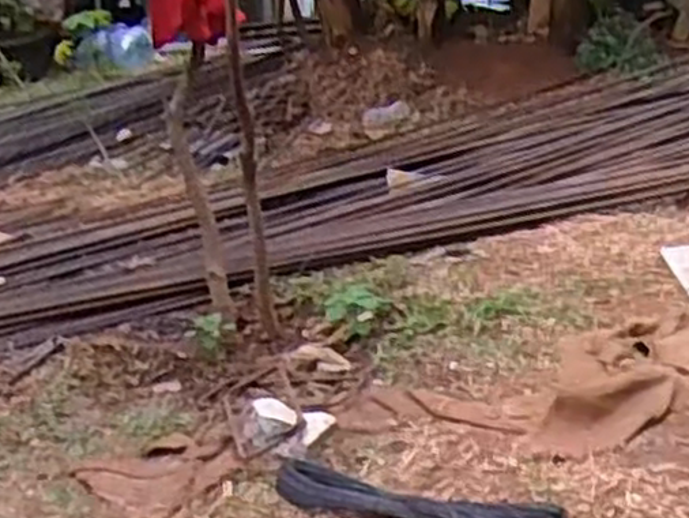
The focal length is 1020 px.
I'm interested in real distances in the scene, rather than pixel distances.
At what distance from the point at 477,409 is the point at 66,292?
0.922 m

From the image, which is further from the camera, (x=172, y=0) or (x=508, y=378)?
(x=172, y=0)

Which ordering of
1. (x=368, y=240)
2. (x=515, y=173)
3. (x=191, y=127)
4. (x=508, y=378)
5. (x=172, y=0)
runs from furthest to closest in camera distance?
1. (x=191, y=127)
2. (x=515, y=173)
3. (x=368, y=240)
4. (x=172, y=0)
5. (x=508, y=378)

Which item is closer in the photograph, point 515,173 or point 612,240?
point 612,240

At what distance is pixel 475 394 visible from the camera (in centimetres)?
151.1

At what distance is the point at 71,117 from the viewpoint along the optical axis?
2750 mm

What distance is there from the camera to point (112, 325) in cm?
190.3

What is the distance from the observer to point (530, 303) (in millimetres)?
1803

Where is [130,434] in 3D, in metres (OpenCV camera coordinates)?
(-0.321, 0.262, 1.550)

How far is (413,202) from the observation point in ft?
7.614

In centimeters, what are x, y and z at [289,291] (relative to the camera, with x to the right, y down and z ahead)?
(-10.5, 6.1, 196.0)

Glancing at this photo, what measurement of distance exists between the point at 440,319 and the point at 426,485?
0.493 meters

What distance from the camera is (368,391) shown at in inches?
61.52

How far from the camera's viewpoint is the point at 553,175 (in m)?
2.430

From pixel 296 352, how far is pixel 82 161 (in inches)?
50.82

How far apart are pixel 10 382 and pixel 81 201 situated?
1013 mm

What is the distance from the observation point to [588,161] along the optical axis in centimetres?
248.4

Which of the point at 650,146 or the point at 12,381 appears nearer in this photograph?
the point at 12,381

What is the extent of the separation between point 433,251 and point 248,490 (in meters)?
0.865

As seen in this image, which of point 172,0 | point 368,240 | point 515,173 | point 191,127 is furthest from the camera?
point 191,127

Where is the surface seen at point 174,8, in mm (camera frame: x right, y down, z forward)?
(-280, -413, 1689)

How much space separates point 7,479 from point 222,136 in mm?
1586

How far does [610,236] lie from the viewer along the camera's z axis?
6.800ft
